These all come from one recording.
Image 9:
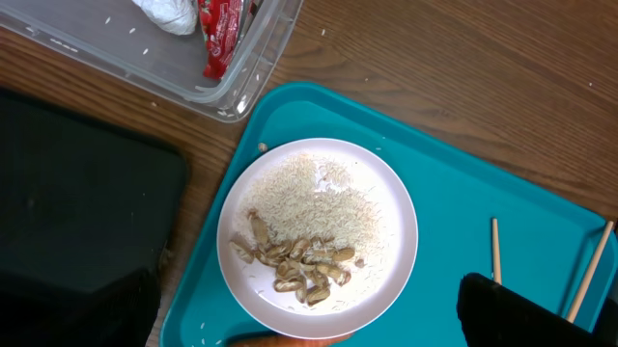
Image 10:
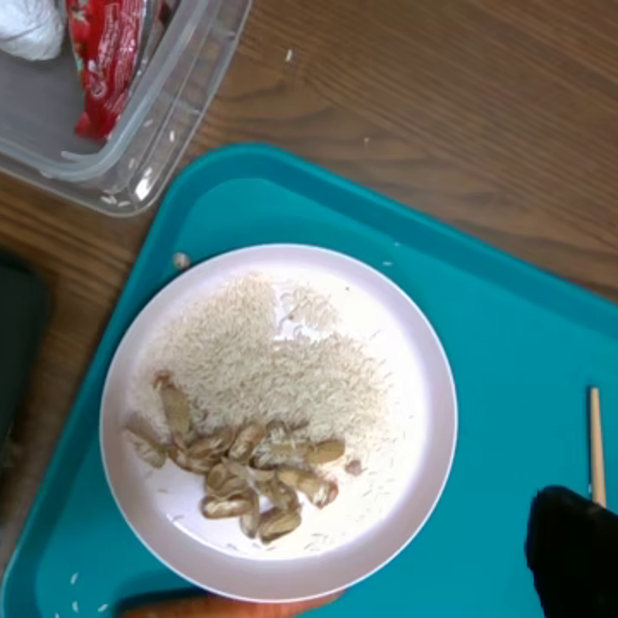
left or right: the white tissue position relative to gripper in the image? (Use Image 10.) left
